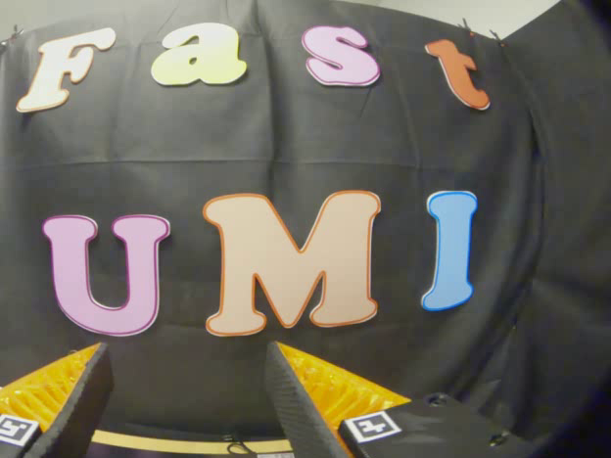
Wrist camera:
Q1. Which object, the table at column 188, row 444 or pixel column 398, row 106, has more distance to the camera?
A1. pixel column 398, row 106

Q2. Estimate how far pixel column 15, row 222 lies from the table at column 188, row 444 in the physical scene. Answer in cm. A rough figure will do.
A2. approx. 76 centimeters

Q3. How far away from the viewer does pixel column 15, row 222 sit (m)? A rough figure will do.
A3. approx. 0.53 meters

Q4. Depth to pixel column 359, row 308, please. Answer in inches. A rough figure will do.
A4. approx. 26 inches

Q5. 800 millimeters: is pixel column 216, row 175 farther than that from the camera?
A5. nope

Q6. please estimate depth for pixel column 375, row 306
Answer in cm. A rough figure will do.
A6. approx. 67 centimeters

